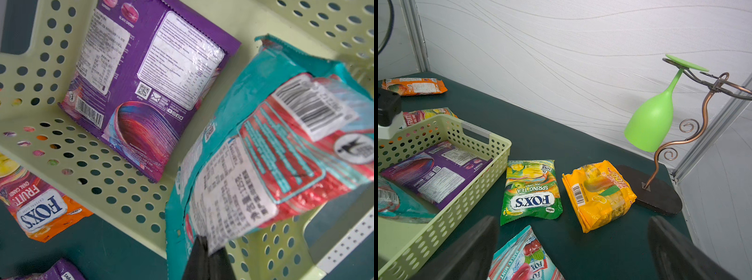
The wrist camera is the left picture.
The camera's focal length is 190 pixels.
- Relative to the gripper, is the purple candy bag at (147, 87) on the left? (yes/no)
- Yes.
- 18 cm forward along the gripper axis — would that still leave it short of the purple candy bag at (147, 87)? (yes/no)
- No.
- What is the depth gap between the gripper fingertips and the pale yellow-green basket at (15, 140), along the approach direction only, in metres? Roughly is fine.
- Looks like 0.08 m.
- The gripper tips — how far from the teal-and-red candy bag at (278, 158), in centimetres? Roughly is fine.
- My estimate: 6 cm.
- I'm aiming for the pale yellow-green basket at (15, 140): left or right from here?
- From what I can see, left.
